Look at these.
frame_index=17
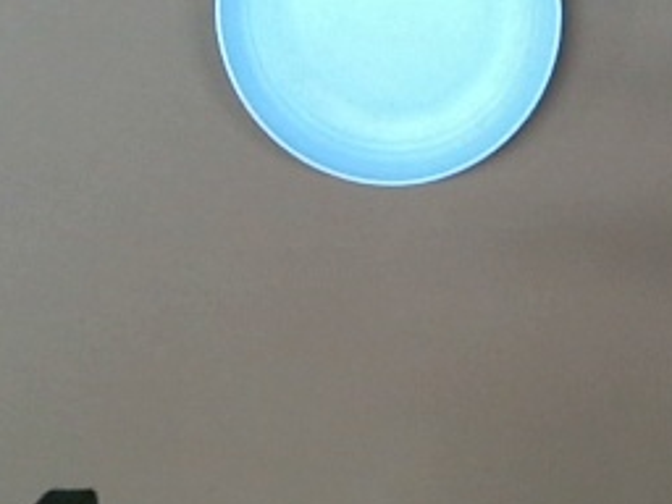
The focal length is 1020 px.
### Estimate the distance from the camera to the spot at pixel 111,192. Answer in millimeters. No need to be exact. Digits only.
665

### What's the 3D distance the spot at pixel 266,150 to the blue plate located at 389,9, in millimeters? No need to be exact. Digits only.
118

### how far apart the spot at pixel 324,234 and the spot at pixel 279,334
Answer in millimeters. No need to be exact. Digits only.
76

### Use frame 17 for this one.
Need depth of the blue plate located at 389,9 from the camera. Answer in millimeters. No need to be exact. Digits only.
591

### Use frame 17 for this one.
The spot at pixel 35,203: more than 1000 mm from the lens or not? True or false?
False

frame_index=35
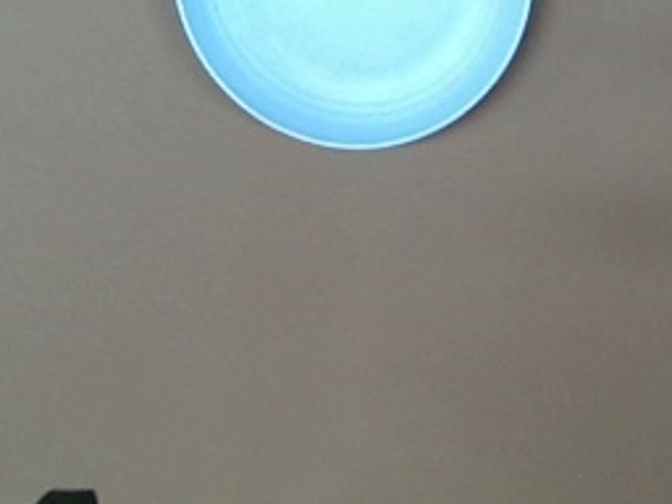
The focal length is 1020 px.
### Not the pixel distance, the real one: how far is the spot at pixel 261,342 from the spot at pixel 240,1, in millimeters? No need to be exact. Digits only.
218

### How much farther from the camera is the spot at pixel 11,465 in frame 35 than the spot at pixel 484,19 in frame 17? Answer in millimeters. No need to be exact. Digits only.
153

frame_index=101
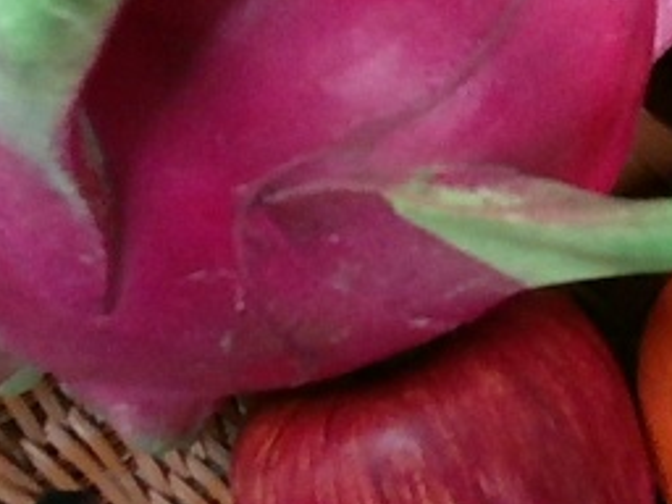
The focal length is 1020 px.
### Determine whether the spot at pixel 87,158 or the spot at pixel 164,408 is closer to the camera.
spot at pixel 87,158

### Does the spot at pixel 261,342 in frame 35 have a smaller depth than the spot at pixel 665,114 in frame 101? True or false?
False

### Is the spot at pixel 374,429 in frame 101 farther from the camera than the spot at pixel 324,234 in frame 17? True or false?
False

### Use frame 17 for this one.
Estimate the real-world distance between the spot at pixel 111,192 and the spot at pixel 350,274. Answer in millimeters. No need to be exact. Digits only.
159

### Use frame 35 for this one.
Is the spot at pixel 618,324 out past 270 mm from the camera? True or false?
True

